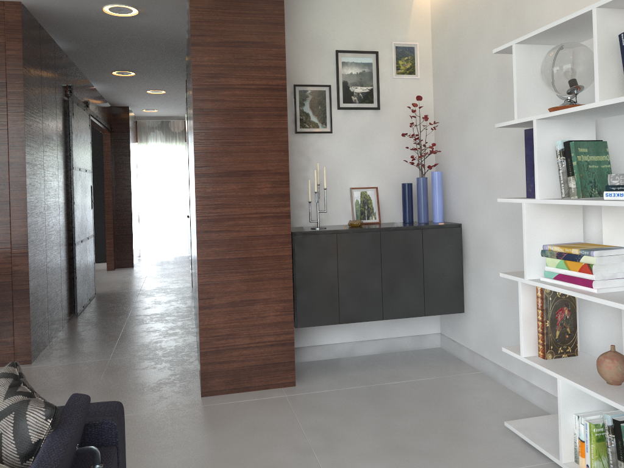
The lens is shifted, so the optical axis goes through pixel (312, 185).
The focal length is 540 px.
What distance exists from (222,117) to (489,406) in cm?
215

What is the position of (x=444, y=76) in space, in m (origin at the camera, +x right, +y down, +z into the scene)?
(0.92, -0.76, 3.73)

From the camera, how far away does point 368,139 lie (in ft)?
12.4

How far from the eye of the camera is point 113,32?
459 centimetres

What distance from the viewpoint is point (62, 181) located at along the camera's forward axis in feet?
16.1

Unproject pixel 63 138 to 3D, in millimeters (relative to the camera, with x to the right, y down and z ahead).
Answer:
(-2308, -439, 4991)

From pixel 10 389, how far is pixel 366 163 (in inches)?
107

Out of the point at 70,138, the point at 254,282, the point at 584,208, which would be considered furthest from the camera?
the point at 70,138

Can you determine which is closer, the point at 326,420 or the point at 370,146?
the point at 326,420

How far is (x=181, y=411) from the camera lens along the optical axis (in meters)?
2.90

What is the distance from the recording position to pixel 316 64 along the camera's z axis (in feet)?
12.2

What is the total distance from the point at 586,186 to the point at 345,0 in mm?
2218

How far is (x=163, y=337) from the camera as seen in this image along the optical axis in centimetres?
438

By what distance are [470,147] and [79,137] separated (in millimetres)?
4030

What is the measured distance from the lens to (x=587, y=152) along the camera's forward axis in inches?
87.4

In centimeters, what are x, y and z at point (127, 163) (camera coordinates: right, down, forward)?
(-292, -35, 850)

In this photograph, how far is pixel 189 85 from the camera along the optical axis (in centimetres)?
378

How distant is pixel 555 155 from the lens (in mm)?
2316

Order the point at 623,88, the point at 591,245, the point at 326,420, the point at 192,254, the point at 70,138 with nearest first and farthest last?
1. the point at 623,88
2. the point at 591,245
3. the point at 326,420
4. the point at 192,254
5. the point at 70,138

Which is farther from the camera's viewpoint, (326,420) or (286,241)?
(286,241)

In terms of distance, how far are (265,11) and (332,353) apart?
7.50 feet

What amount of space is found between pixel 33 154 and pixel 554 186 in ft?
11.6
